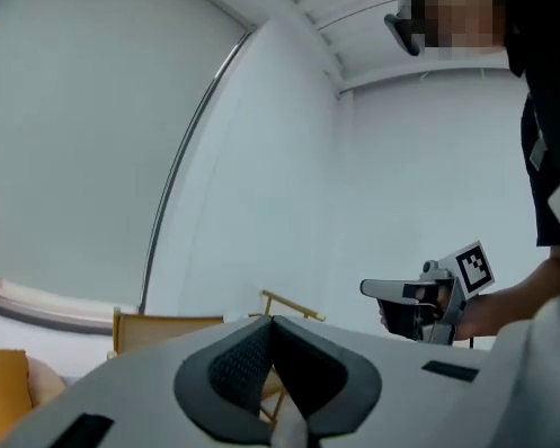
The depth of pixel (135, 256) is 58.1cm.
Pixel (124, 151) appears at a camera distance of 52.1cm.
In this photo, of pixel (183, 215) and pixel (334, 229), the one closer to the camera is pixel (183, 215).
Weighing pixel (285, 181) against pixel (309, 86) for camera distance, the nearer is pixel (285, 181).
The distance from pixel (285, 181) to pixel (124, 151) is 82.9cm.
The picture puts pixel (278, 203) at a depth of 97.0cm.
